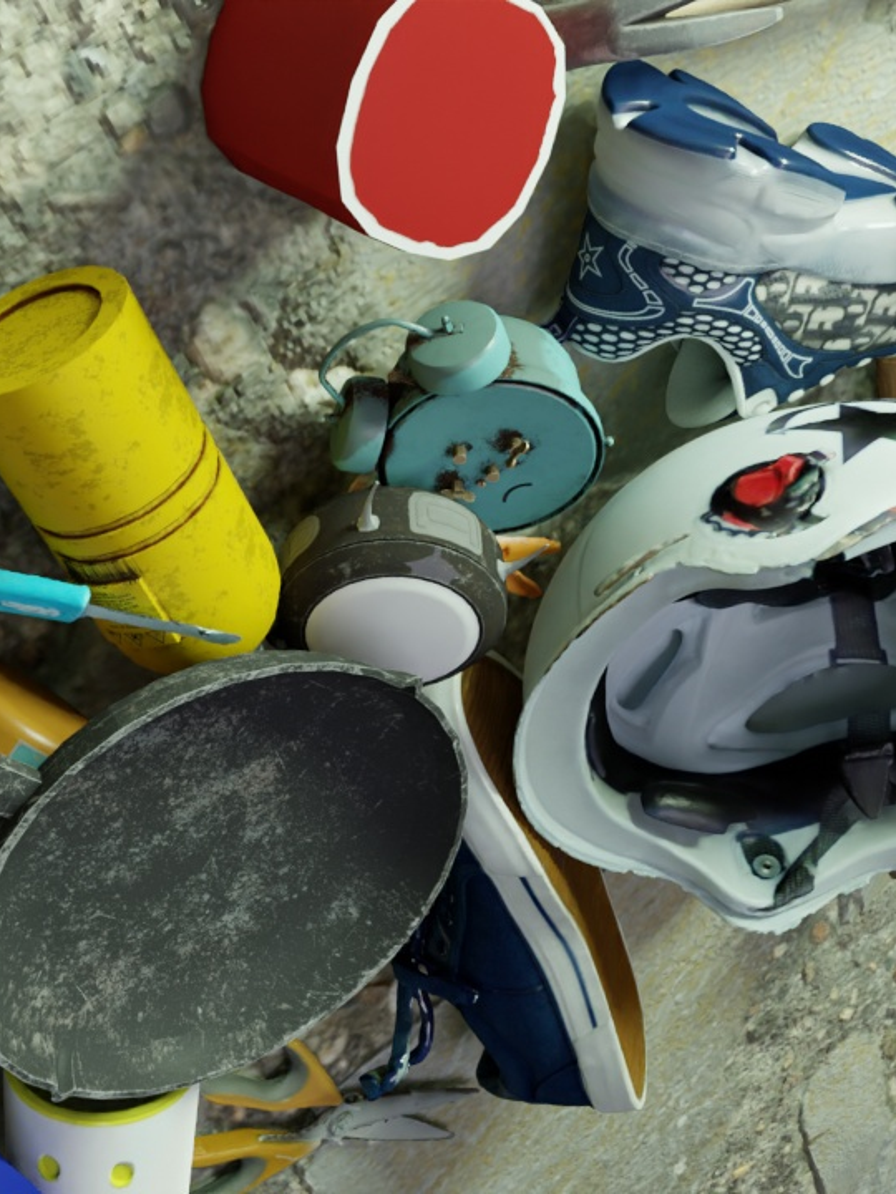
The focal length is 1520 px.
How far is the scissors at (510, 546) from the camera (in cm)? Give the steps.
Edge pixels: (347, 487), (556, 553)
Physical span across the line of sight ≈ 9.5 cm
Span in the image = √((556 - 347)² + (553 - 487)²) = 219 px
Depth = focal length · physical span / span in the image = 1520 · 9.5 / 219 = 65.9 cm
